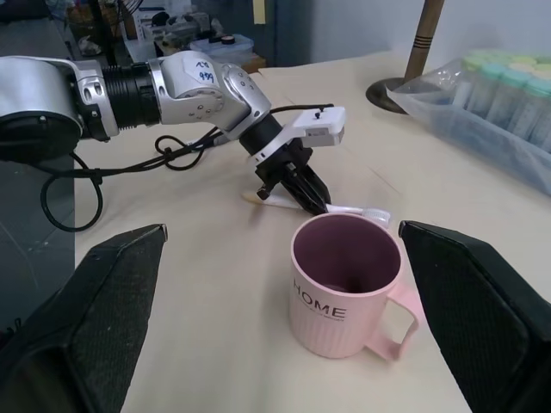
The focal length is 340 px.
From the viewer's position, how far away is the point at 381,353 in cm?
27.8

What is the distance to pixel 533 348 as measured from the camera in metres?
0.056

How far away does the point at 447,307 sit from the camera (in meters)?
0.079

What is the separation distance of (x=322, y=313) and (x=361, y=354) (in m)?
0.078

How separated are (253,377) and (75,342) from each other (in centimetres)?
25.1

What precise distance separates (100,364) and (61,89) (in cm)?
27.7

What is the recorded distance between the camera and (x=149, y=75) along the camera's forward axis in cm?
30.4

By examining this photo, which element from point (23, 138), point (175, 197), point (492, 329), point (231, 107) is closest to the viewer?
point (492, 329)

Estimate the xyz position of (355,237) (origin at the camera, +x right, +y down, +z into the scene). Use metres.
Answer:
(0.068, 0.026, 0.275)

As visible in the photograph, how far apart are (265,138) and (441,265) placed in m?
0.297

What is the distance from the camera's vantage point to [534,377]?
5.7 cm

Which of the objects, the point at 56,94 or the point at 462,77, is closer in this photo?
the point at 56,94

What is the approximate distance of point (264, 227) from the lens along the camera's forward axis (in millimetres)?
407

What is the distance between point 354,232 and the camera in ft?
0.900

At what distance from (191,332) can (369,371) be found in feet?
0.516

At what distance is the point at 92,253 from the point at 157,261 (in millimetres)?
25

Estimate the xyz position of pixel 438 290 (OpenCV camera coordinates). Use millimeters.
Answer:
(41, 21, 83)

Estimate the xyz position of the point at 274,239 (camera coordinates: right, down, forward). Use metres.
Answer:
(0.003, 0.040, 0.394)

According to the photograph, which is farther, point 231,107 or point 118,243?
point 231,107

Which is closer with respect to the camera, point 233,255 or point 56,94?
point 56,94

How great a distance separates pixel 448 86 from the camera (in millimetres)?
541

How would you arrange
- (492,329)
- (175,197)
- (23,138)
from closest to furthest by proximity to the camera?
(492,329) < (23,138) < (175,197)

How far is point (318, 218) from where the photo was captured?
26.8 centimetres
